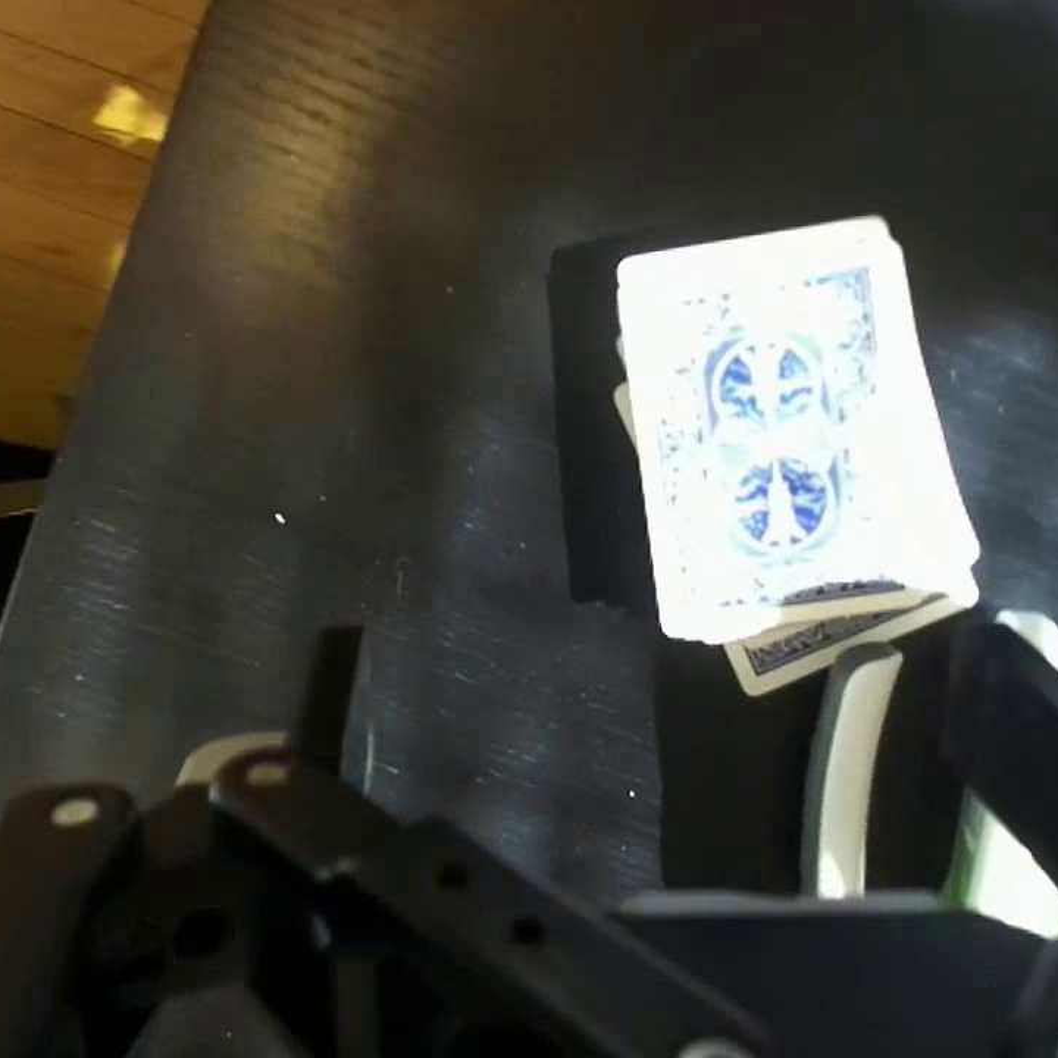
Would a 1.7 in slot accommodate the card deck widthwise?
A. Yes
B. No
B.
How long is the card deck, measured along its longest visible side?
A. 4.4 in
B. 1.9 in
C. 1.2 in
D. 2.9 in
A.
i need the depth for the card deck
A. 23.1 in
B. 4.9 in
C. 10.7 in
C.
